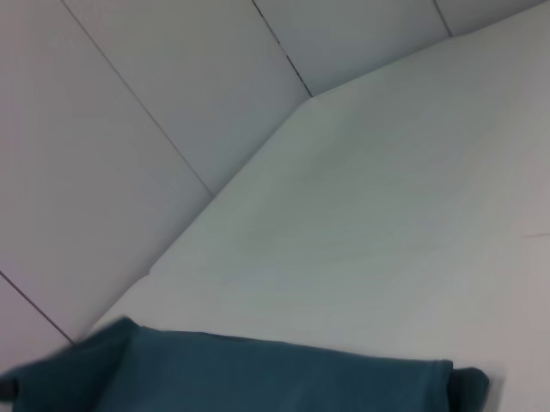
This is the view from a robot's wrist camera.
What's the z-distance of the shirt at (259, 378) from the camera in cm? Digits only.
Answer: 46.3
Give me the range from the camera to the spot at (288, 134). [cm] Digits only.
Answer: 110.1
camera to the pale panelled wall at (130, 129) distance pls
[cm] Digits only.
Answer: 95.4
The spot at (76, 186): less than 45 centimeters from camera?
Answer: No
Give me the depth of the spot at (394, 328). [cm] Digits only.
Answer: 41.5
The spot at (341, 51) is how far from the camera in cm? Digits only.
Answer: 110.4
